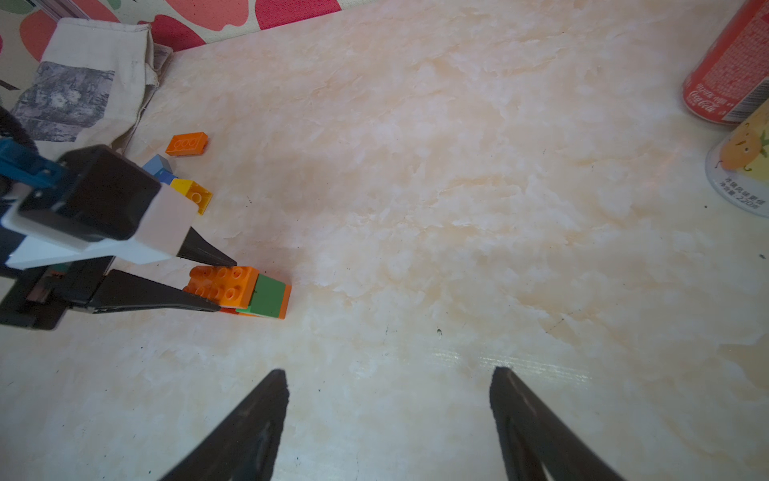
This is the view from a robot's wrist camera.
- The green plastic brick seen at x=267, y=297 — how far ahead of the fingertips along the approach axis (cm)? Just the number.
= 13.1
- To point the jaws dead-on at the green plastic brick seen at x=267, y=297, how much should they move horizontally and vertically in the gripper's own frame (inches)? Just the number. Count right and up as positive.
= -4.3, -2.8
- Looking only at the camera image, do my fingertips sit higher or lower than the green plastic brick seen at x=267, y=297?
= lower
